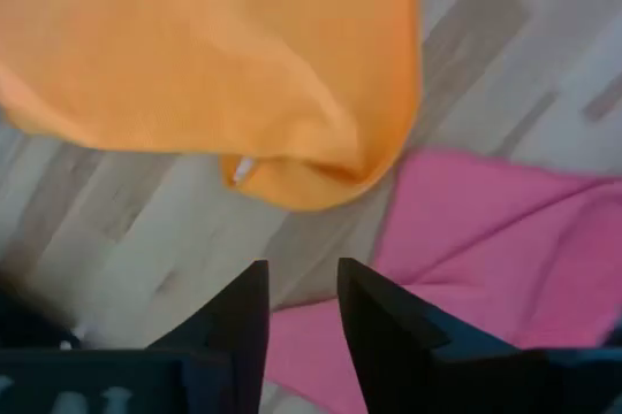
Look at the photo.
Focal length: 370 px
The pink cloth seen at 506,245 is located 24.0cm from the end effector's fingertips.
The straight-line distance between the gripper tips and the yellow towel seen at 267,82 is 18.3cm.
